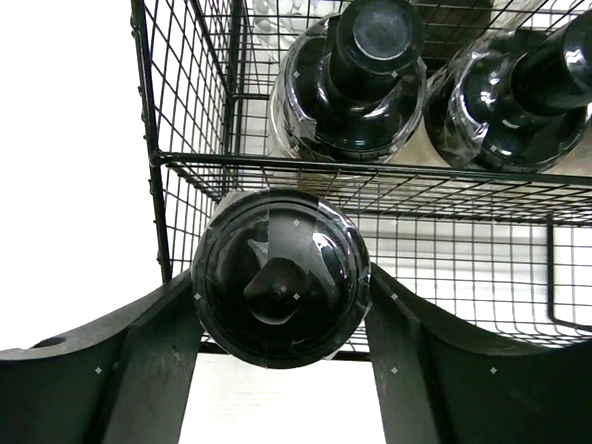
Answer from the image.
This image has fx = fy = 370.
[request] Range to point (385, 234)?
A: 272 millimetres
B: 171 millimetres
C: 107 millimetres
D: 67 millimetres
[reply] A
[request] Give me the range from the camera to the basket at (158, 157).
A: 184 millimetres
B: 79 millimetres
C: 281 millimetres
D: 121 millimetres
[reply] D
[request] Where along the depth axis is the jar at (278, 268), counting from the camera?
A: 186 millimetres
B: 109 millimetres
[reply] B
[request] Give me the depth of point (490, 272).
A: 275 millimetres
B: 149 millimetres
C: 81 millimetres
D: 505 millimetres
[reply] A
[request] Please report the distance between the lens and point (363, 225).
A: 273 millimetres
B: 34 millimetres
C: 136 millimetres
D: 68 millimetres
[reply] A
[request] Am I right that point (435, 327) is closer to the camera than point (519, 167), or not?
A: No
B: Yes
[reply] B
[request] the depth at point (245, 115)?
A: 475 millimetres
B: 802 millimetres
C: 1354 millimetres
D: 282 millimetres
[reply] D
